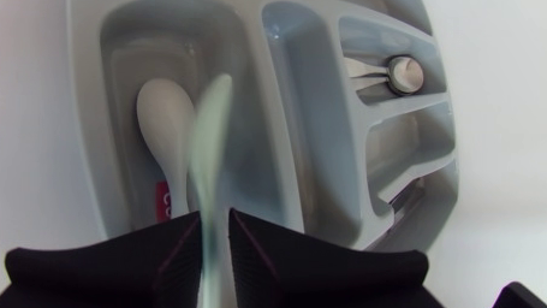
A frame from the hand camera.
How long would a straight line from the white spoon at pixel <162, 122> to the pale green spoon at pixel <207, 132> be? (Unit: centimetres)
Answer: 1.8 cm
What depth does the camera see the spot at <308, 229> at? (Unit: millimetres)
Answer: 147 mm
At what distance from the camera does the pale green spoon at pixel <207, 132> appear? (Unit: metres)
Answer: 0.105 m
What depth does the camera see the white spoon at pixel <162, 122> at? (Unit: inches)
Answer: 3.9 in
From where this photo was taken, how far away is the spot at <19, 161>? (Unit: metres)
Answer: 0.073 m
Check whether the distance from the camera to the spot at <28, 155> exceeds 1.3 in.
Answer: yep
